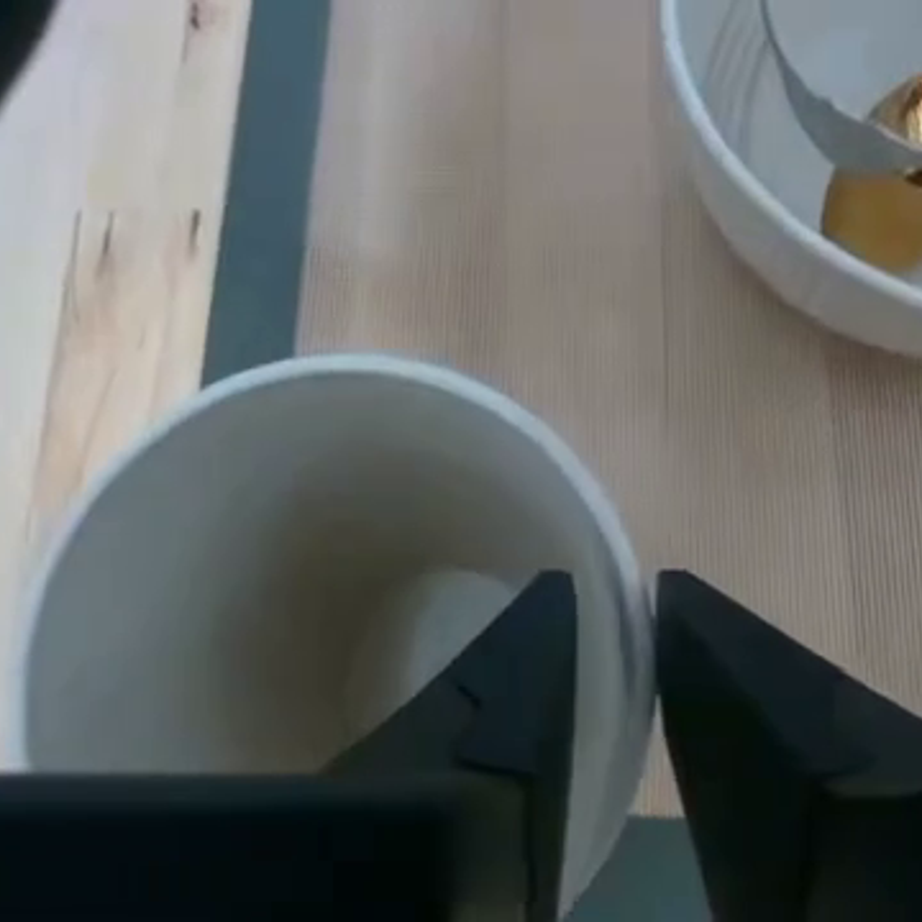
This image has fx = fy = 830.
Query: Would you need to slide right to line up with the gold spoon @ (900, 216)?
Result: Yes
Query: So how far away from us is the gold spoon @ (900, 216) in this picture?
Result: Approx. 8.2 inches
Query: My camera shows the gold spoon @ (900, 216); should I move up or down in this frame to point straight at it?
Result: Up
